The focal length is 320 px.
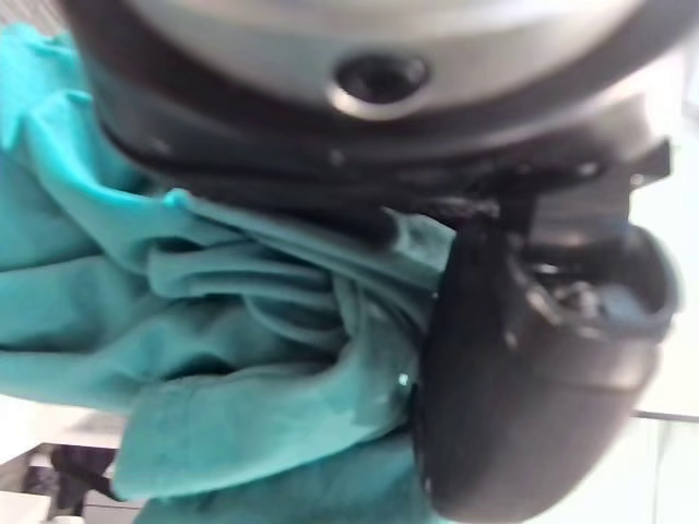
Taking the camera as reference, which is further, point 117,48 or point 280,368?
point 280,368

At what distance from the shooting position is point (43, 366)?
0.08m

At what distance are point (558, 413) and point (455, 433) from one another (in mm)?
21

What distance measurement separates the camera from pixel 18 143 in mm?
73

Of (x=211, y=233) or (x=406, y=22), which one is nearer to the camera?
(x=406, y=22)

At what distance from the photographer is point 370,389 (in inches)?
2.80

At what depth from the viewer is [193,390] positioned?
75 mm

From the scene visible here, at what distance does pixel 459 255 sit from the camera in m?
0.06

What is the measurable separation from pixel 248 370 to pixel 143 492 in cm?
3.5

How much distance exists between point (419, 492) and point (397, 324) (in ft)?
0.14

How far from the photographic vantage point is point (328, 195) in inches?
2.37

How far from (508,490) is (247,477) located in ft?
0.18

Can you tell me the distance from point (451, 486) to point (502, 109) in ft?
0.24

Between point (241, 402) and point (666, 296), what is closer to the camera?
point (666, 296)

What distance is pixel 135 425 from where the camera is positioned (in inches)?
2.94

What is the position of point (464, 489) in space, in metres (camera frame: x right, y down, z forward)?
(0.021, 0.044, 0.068)

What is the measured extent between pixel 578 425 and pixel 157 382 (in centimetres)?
8.9

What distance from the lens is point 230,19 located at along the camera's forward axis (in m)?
0.04

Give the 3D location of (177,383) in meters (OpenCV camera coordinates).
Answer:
(-0.044, 0.025, 0.077)

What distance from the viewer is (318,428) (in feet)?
0.23

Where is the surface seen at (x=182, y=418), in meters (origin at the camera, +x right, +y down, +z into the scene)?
(-0.041, 0.031, 0.073)
